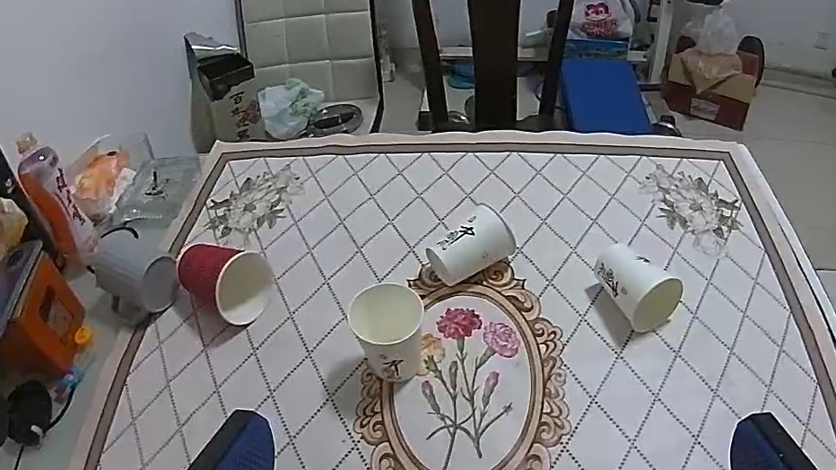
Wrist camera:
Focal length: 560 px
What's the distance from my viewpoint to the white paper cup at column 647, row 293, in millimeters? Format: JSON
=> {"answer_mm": 574}
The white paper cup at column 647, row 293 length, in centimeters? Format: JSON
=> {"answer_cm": 10}
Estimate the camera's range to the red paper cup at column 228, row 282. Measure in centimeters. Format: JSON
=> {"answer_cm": 58}
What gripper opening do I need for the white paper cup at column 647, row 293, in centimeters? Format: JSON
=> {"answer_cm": 6}
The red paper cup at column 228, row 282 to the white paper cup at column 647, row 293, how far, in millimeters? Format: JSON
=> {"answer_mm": 468}
